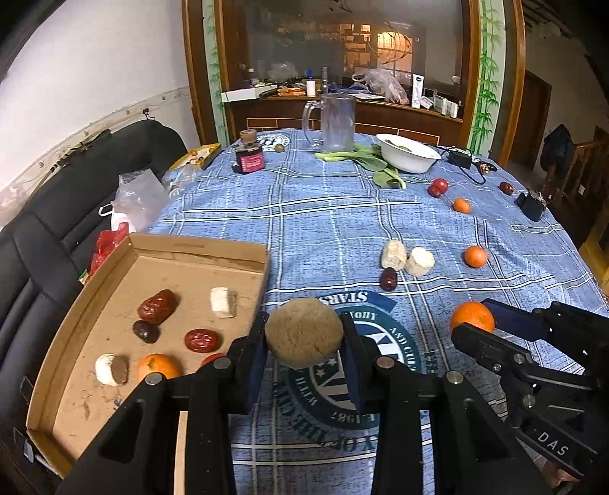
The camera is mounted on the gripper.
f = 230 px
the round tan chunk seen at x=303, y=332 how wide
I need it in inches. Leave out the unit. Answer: 1.3
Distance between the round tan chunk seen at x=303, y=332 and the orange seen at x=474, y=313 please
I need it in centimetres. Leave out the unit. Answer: 10.9
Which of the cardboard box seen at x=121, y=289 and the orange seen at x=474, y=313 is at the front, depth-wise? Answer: orange
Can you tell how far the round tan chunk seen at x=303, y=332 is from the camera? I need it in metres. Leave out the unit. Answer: 0.094
